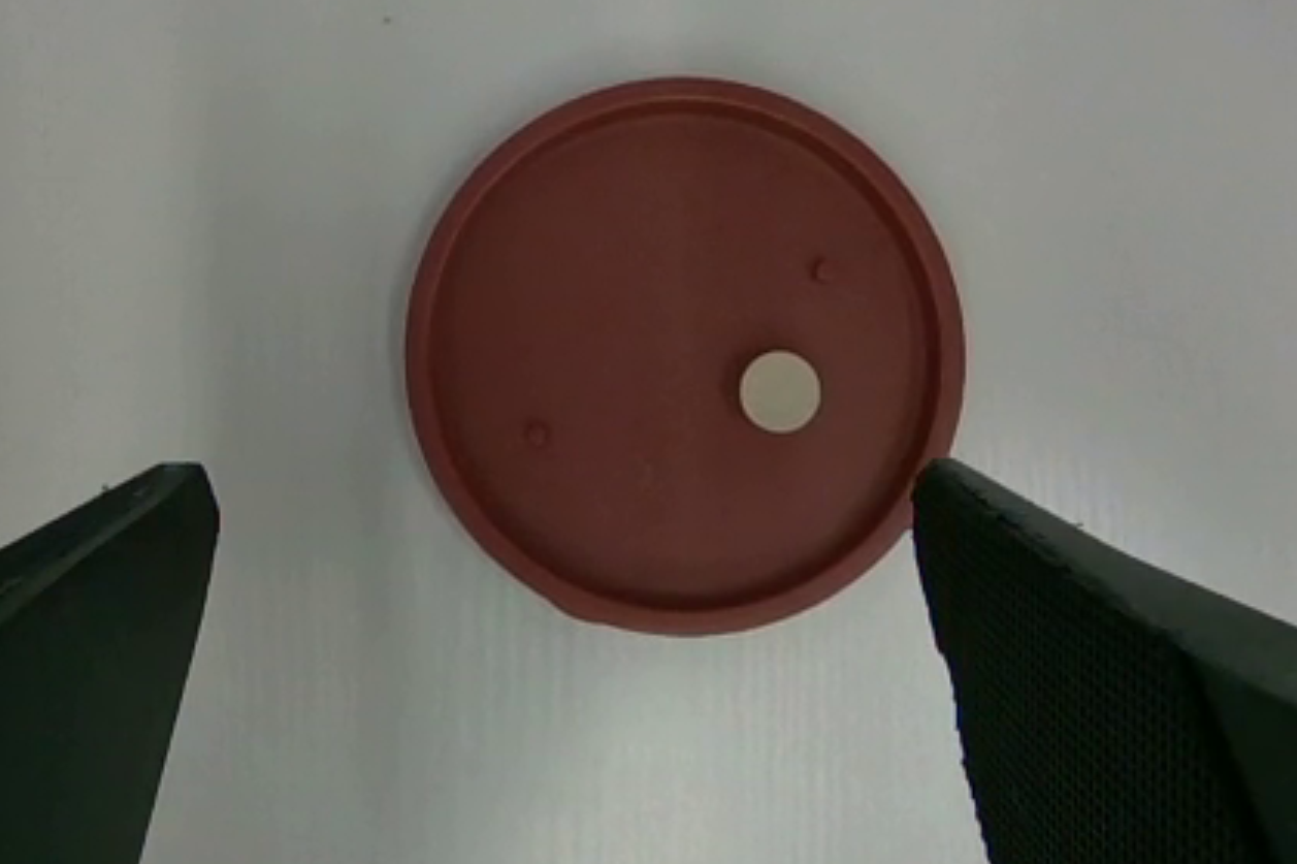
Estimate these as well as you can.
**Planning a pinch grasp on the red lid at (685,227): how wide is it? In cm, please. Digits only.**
14.4

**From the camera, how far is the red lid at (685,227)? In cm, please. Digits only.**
32.1

